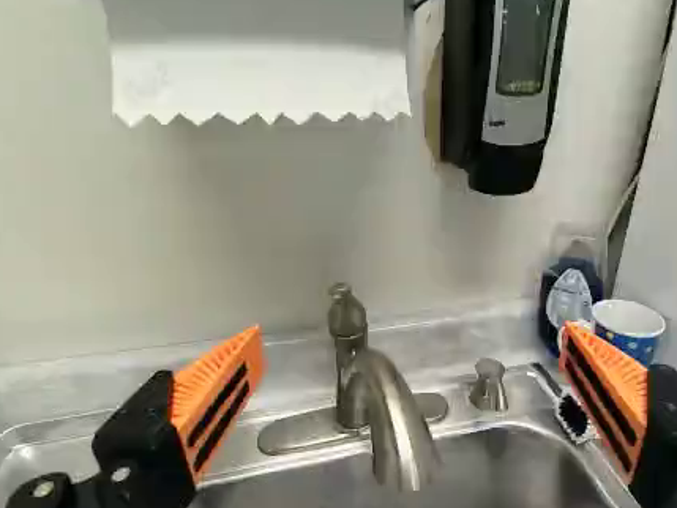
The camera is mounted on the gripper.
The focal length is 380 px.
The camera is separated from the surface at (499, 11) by 34.4 cm.
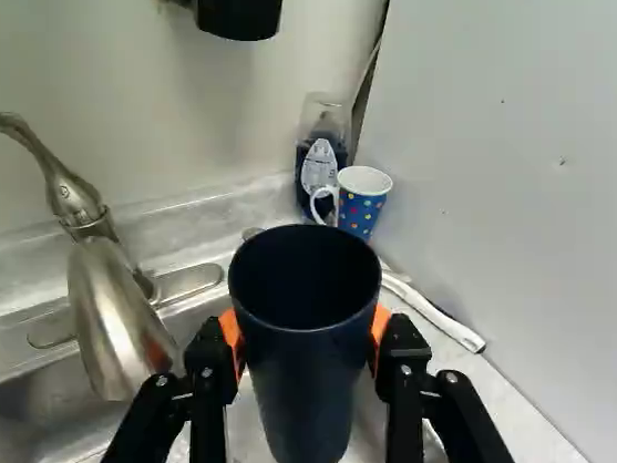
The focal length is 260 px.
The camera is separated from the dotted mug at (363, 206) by 41.6 cm.
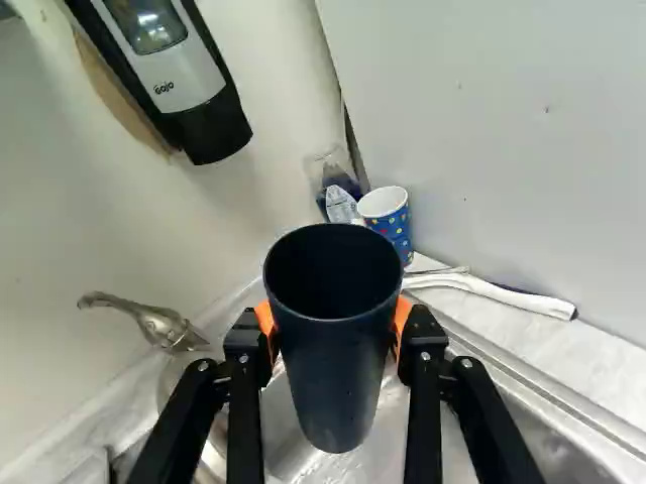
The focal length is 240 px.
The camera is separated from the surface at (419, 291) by 42.1 cm.
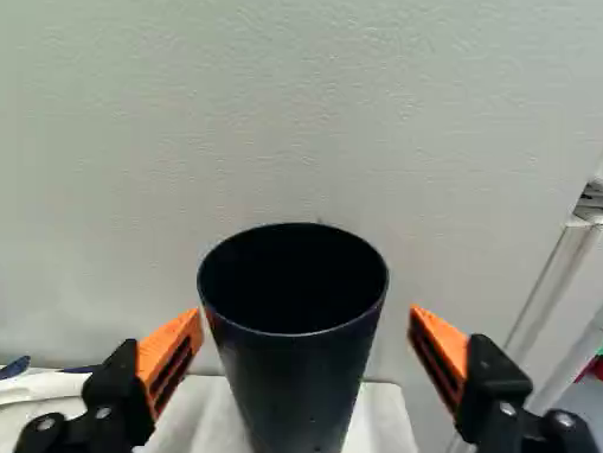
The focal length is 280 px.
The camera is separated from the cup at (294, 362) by 10.2 cm.
